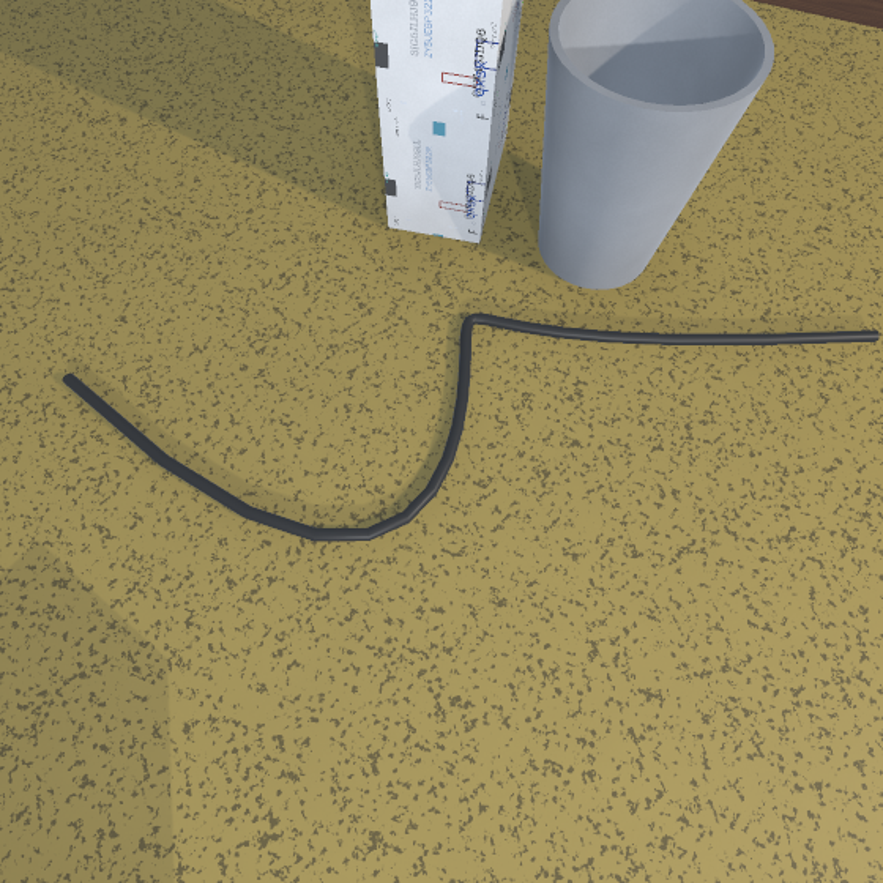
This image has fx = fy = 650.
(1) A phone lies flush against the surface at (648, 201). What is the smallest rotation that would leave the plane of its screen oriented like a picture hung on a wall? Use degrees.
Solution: 6
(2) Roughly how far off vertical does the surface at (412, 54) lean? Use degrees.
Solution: 0
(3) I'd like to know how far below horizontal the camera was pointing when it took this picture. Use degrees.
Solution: 64
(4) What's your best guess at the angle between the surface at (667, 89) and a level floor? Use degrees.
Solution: 83
